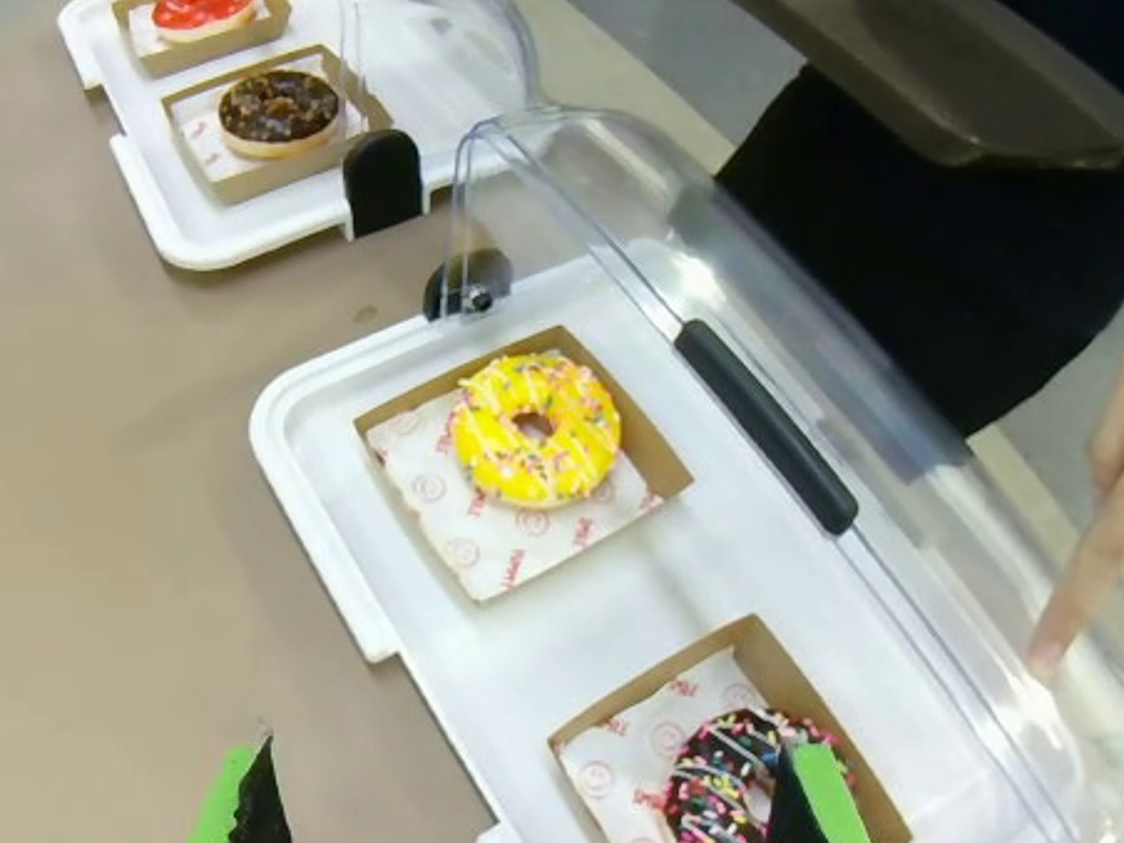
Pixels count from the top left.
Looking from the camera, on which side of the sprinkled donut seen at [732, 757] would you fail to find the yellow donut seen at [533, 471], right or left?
right

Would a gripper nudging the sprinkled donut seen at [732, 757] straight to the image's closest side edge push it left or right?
right

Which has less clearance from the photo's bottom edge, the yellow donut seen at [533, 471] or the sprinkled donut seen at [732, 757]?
the sprinkled donut

